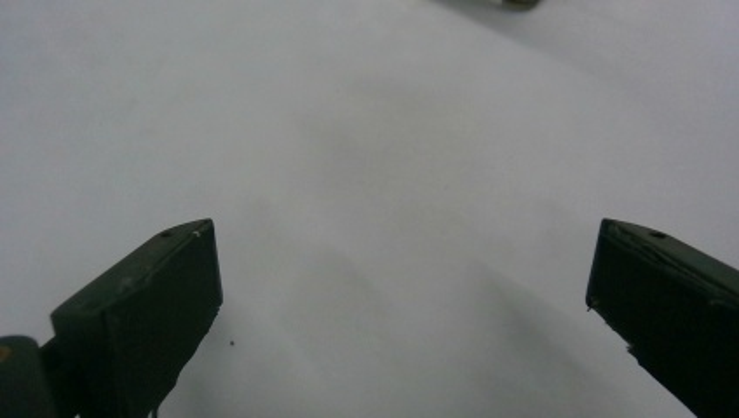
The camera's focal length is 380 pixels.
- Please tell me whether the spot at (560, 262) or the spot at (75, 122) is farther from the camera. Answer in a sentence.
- The spot at (75, 122) is the more distant one.
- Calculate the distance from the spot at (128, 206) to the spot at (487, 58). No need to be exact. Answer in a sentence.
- The distance is about 15 cm.
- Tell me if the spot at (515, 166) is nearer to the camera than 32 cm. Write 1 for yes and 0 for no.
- 1
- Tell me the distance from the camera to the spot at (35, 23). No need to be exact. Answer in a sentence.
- The camera is 17 cm from the spot at (35, 23).
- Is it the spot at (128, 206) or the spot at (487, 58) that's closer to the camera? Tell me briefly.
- the spot at (128, 206)
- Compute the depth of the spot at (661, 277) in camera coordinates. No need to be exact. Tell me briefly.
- 7 cm.
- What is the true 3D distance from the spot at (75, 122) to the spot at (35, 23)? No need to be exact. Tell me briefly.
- About 7 cm apart.
